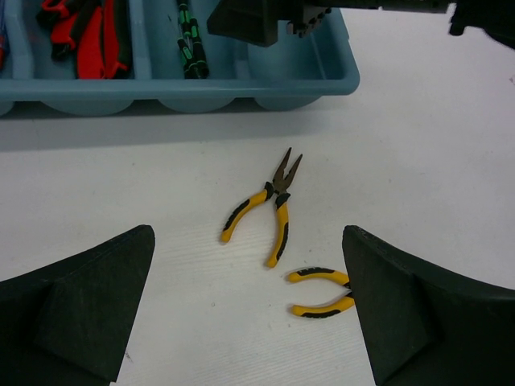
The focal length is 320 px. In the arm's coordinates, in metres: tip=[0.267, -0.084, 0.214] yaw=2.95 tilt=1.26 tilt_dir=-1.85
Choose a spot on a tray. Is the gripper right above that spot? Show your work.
Tray: at (304, 70)
Where the gripper would land: (206, 280)
Error right in the image ≈ 0.119 m
Error up in the image ≈ 0.289 m
Image right, in the arm's axes = (cos(yaw), sin(yaw)) = (cos(2.95), sin(2.95)) = (-0.982, 0.190)
Image up, in the arm's axes = (-sin(yaw), cos(yaw)) = (-0.190, -0.982)
Move = error right * image right + error up * image up = 0.119 * (-0.982, 0.190) + 0.289 * (-0.190, -0.982) = (-0.172, -0.261) m
Goal = tip + move = (0.267, -0.084) + (-0.172, -0.261) = (0.095, -0.345) m
Length of the move = sqrt((-0.172)^2 + (-0.261)^2) = 0.313 m
Lined up (within 0.02 m)? 0.313 >= 0.02, so no
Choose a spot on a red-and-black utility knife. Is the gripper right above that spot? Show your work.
Red-and-black utility knife: at (117, 46)
Where the gripper would land: (206, 280)
Error right in the image ≈ -0.121 m
Error up in the image ≈ 0.254 m
Image right, in the arm's axes = (cos(yaw), sin(yaw)) = (cos(2.95), sin(2.95)) = (-0.982, 0.190)
Image up, in the arm's axes = (-sin(yaw), cos(yaw)) = (-0.190, -0.982)
Move = error right * image right + error up * image up = -0.121 * (-0.982, 0.190) + 0.254 * (-0.190, -0.982) = (0.071, -0.272) m
Goal = tip + move = (0.267, -0.084) + (0.071, -0.272) = (0.338, -0.356) m
Length of the move = sqrt(0.071^2 + (-0.272)^2) = 0.281 m
Lined up (within 0.02 m)? 0.281 >= 0.02, so no
